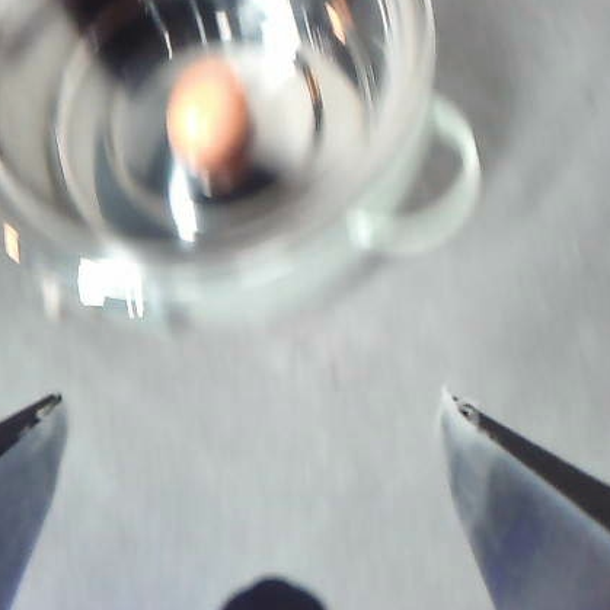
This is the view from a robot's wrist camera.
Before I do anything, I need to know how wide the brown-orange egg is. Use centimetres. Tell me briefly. I'd estimate 4.9 cm.
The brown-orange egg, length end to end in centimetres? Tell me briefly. My estimate is 7.9 cm.
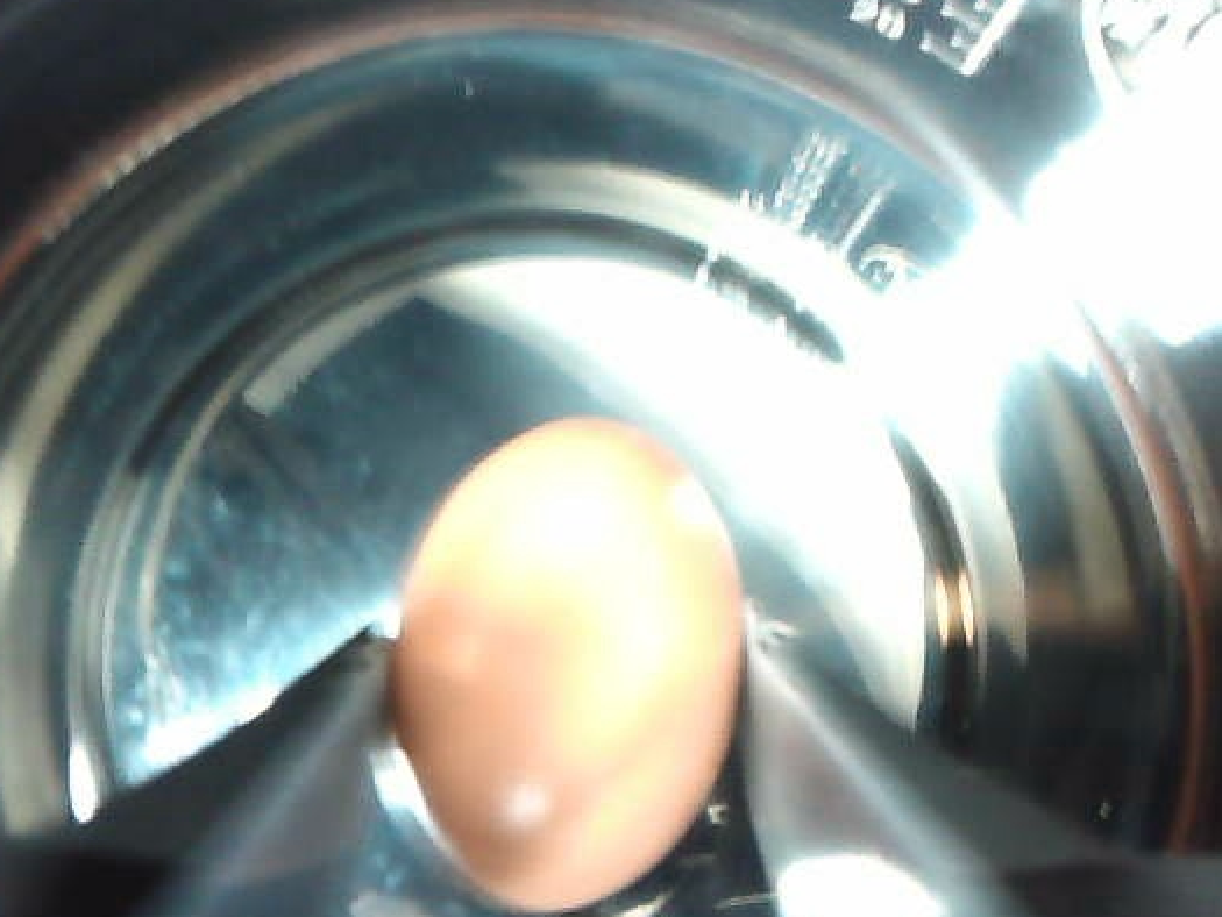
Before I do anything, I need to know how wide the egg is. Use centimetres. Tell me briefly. I'd estimate 3.9 cm.
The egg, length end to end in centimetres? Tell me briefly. My estimate is 5.6 cm.
